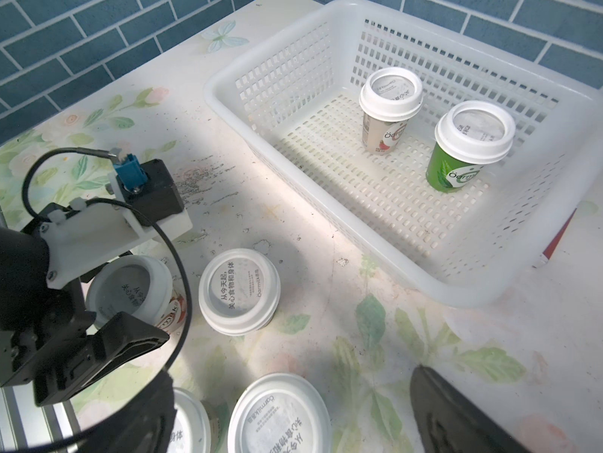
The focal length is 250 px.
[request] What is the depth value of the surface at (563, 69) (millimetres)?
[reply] 406
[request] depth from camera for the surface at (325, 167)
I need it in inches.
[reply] 14.3
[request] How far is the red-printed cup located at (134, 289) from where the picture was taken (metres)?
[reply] 0.223
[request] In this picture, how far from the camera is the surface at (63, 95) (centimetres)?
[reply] 50.5
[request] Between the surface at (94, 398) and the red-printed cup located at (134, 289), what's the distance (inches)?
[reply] 5.0
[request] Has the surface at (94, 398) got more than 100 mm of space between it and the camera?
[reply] yep
